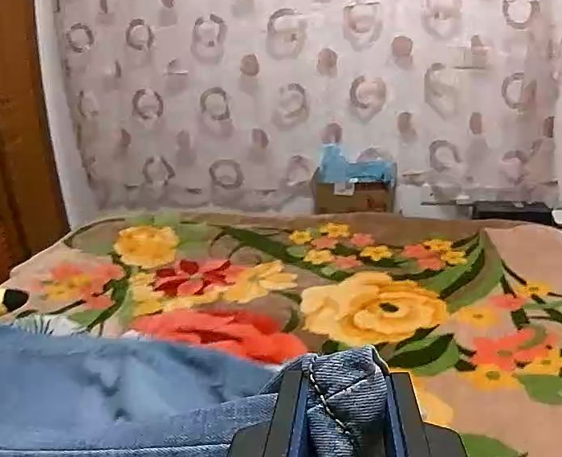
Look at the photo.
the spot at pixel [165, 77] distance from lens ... 78.1 in
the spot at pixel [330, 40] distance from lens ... 75.1 in
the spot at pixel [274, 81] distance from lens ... 77.6 in
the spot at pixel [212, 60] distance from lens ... 77.1 in
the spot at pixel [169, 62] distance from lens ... 77.3 in
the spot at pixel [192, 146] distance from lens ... 81.1 in
